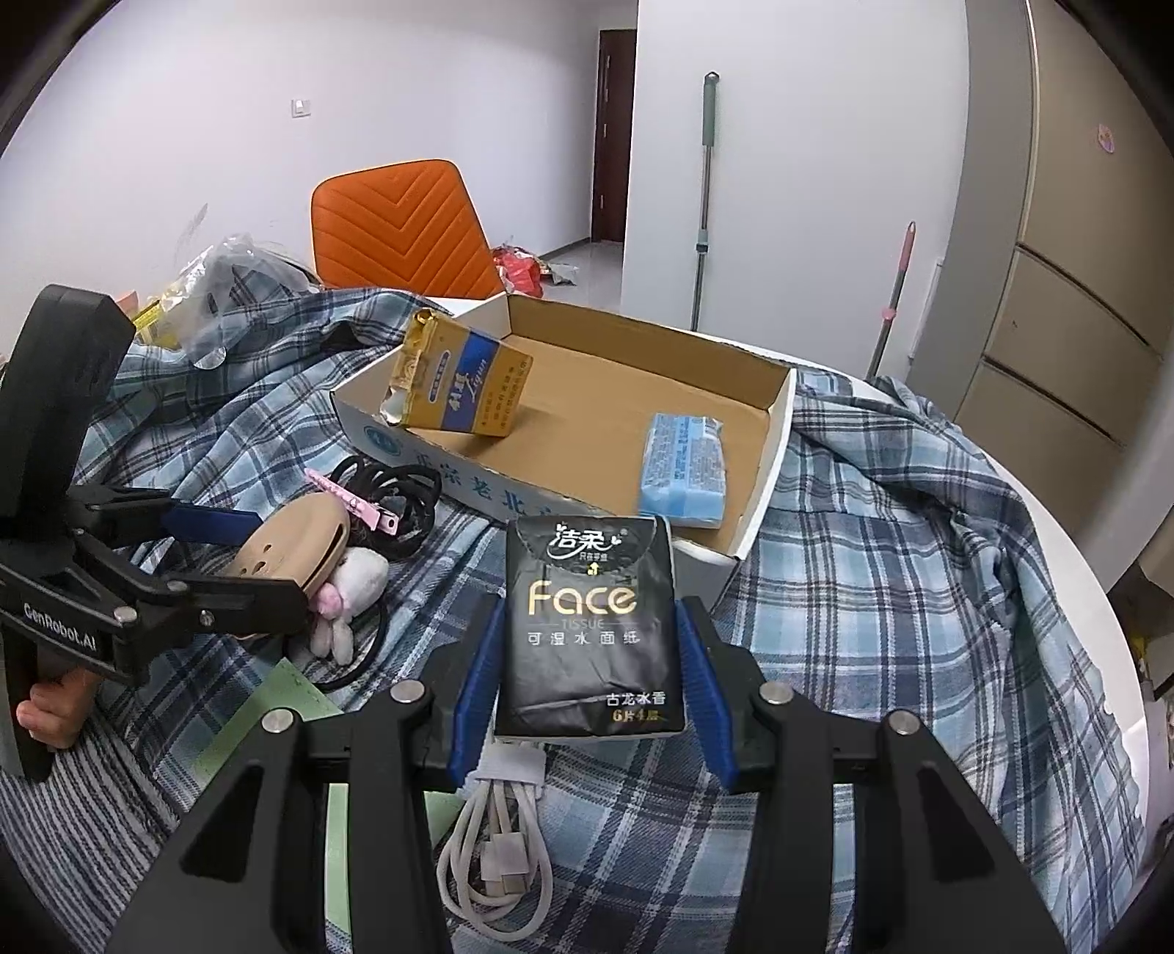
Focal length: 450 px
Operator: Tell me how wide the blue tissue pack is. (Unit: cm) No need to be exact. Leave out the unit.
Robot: 4
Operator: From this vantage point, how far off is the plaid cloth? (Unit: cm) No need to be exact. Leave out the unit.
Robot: 20
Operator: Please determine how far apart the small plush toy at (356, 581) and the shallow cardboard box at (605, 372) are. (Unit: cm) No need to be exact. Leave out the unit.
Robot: 24
